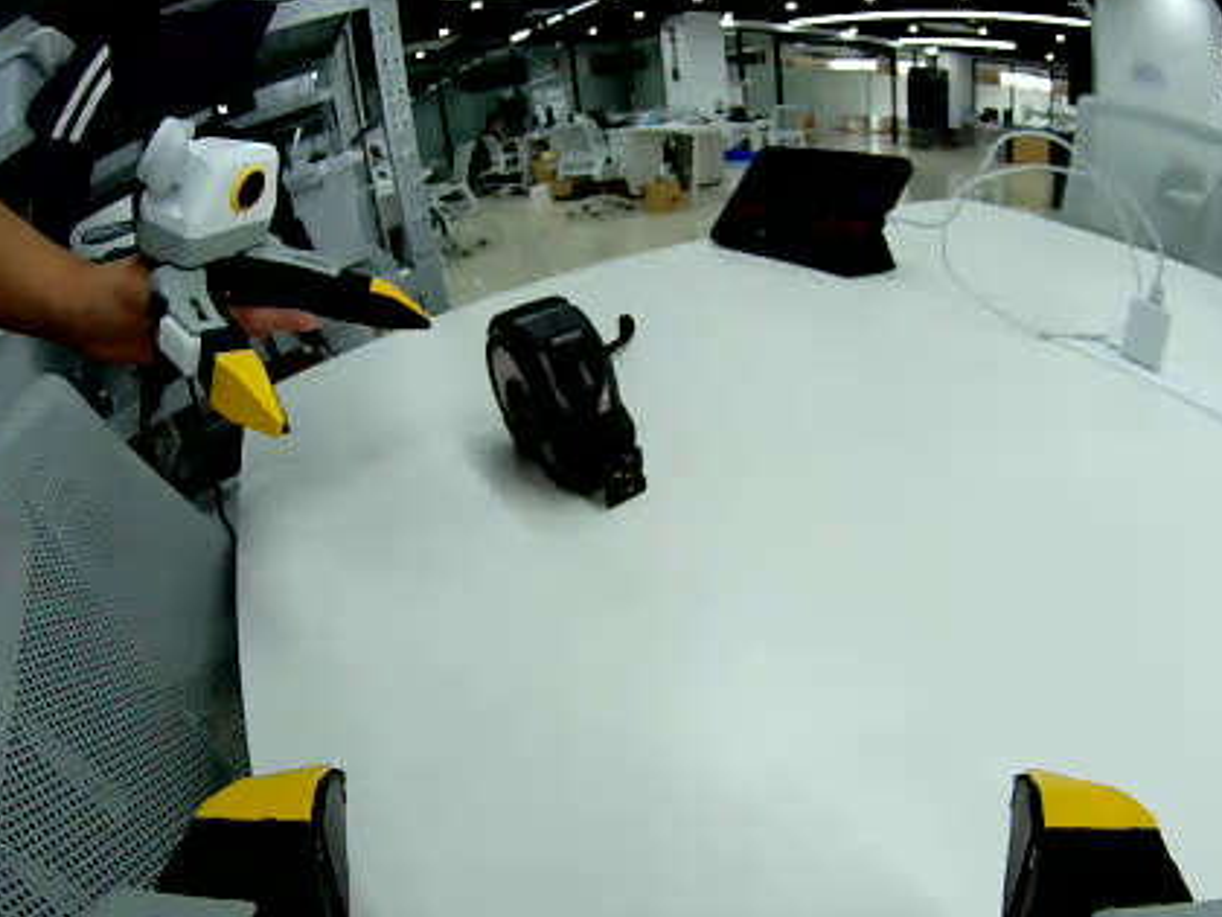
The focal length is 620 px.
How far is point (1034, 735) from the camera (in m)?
0.167
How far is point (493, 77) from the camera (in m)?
4.870
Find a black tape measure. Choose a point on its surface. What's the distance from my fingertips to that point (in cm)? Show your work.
Where the fingertips would meet: pixel (701, 752), depth: about 12.5 cm
Black tape measure: pixel (545, 356), depth: about 27.6 cm
Ahead = object depth - fingertip depth = 27.6 - 12.5 = 15.1 cm
Right of the fingertips: about -6.7 cm
Down from the fingertips: about -11.4 cm
Total distance = sqrt(ahead^2 + right^2 + down^2) = sqrt(15.1^2 + (-6.7)^2 + (-11.4)^2) = 20.1 cm
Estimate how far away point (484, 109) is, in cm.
493.8
